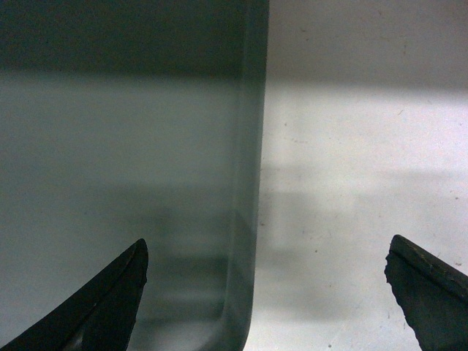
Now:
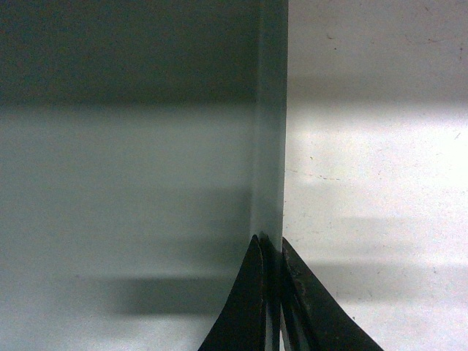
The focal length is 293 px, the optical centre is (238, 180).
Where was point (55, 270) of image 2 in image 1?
[74, 225]
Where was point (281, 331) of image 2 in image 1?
on the gripper
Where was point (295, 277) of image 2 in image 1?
on the gripper
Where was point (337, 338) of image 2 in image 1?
on the gripper
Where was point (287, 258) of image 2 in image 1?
on the gripper
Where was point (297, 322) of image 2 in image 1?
on the gripper
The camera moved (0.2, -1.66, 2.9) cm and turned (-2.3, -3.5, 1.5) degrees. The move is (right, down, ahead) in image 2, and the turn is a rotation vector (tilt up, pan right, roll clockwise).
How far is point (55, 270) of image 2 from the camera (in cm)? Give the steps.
Match in image 1: (74, 225)
Lens distortion: small
Corrected for the turn = (74, 225) rotated by (2.3, 3.5, -1.5) degrees = (99, 216)
Shift in y = 216 - 270 = -54 px
Pixels from centre = 216 - 180 = 36 px
Depth = (focal length * move down - pixels from centre * move ahead) / shift = (293 * (-1.66) - 36 * 2.9) / (-54) = (-486.38 - 104.4) / (-54) = -590.78 / (-54) = 10.9 cm
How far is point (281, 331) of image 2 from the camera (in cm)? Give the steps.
Match in image 1: it moves with the camera, so can't triangulate
Estimated depth: about 8.6 cm
